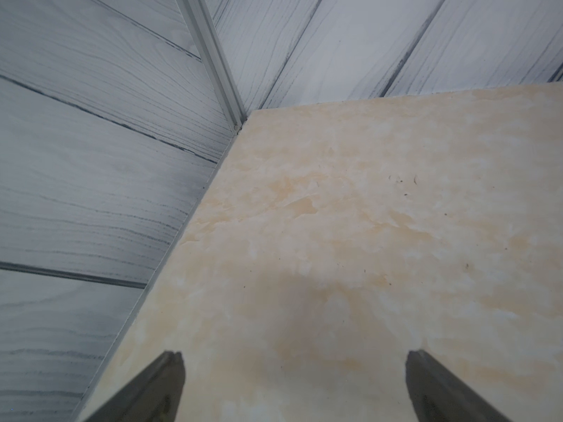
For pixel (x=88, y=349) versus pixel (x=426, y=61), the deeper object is pixel (x=426, y=61).
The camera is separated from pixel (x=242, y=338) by 20.3 cm.
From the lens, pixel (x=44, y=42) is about 24.2 cm away.
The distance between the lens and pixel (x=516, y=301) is 17.6 cm.
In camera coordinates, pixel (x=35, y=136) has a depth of 24.0 cm.
